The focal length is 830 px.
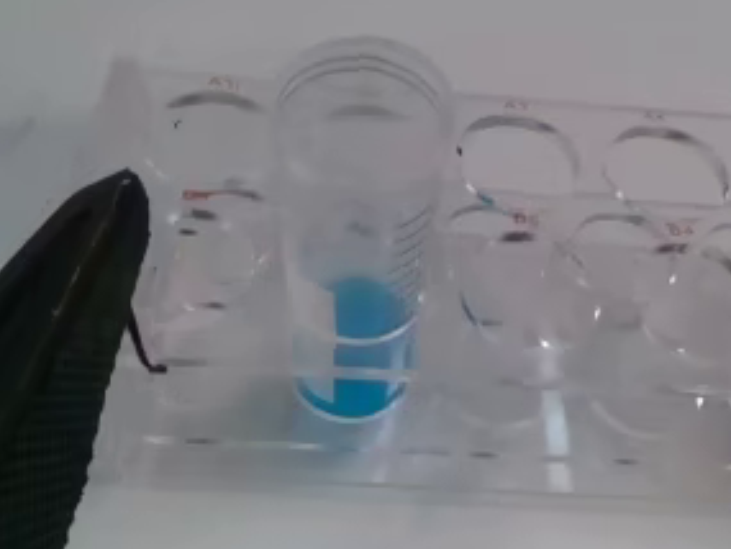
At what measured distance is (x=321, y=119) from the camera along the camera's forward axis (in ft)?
0.457

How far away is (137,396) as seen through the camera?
0.228 m

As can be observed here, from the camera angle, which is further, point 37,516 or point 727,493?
point 727,493

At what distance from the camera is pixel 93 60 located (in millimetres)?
301

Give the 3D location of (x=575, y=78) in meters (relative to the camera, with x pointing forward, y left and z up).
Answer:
(0.311, -0.080, 0.075)

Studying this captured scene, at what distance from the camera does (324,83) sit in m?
0.139

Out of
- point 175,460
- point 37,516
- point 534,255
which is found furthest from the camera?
point 175,460

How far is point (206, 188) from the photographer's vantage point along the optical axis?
18.9 cm

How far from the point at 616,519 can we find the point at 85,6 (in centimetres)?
26.1

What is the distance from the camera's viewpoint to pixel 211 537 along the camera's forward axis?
0.210m

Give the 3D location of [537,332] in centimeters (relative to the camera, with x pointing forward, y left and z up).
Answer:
(17.8, -3.7, -1.2)

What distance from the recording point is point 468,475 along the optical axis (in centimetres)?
22.2

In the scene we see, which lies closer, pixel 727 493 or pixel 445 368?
pixel 445 368

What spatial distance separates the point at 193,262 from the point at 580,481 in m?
0.118

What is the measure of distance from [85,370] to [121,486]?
5.11 inches

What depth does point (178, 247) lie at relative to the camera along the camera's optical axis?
18.4cm

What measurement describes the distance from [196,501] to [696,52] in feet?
0.830

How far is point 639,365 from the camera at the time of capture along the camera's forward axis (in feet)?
0.611

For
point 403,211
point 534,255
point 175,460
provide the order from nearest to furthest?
point 403,211, point 534,255, point 175,460

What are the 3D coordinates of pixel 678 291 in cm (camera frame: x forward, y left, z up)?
(18.2, -6.9, -0.4)

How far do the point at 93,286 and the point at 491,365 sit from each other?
111 mm

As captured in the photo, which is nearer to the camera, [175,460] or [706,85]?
[175,460]

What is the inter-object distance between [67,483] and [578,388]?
131mm
